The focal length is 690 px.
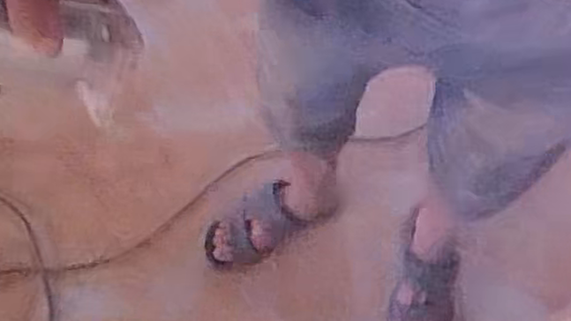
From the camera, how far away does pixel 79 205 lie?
4.246 feet

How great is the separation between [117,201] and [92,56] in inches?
34.55

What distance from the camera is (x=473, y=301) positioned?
1233mm

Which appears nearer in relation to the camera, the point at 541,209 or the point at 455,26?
the point at 455,26

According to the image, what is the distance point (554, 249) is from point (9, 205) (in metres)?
1.02

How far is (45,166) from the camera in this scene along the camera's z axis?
1.28 metres

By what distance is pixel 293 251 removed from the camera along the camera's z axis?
1.33 meters

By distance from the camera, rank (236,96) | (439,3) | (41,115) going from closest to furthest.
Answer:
(439,3), (41,115), (236,96)

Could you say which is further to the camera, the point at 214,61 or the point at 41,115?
the point at 214,61

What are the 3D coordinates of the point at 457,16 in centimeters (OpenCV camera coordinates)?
(13.9, -11.7, 55.5)

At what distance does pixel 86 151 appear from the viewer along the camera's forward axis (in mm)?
1322

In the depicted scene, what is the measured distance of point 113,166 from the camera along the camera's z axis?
52.44 inches

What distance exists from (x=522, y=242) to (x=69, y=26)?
3.554 feet

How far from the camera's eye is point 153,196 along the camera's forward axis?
4.380ft

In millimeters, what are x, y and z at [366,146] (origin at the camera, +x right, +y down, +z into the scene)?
(166, -29, 1423)

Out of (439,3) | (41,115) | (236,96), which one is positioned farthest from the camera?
(236,96)

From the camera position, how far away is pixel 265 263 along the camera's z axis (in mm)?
1301

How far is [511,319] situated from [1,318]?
88.1cm

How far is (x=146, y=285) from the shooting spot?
1.26 meters

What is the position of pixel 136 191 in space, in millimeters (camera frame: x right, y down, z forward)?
(-290, 60, 1330)

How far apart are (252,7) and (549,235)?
79.5 cm

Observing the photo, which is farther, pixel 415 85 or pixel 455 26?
pixel 415 85

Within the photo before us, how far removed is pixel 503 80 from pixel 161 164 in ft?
2.80
